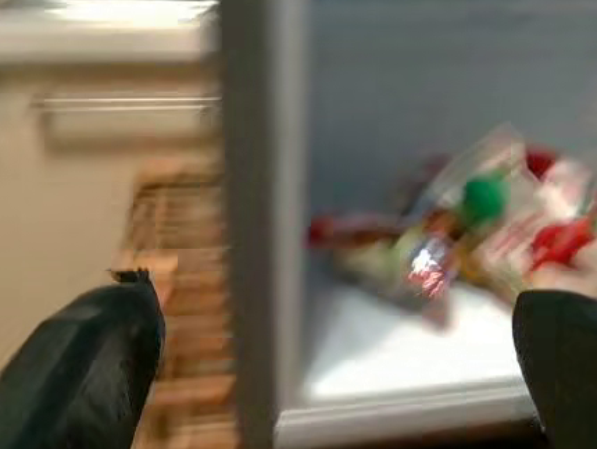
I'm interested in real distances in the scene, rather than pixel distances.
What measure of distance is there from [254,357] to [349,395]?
8.1 cm

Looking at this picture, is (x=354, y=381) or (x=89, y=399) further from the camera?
(x=354, y=381)

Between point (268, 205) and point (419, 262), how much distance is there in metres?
0.168

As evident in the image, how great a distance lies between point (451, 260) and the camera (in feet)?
1.176

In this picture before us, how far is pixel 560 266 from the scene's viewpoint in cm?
32.3

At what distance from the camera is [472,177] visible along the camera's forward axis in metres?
0.341

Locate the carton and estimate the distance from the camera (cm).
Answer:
[540,228], 32.6 cm

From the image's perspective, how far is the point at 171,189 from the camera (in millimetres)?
621

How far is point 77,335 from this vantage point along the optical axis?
0.073 m

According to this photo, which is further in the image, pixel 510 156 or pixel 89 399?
pixel 510 156

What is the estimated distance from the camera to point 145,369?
0.089 m

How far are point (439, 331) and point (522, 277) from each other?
0.194 feet

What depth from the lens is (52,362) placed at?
0.221 feet

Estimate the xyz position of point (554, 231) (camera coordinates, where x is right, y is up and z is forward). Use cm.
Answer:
(14.6, -0.4, 32.1)

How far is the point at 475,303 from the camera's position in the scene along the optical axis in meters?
0.357

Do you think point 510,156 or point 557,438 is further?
point 510,156

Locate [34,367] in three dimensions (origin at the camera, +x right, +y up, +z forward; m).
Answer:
(-0.032, -0.017, 0.066)

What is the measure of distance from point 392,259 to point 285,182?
0.543ft
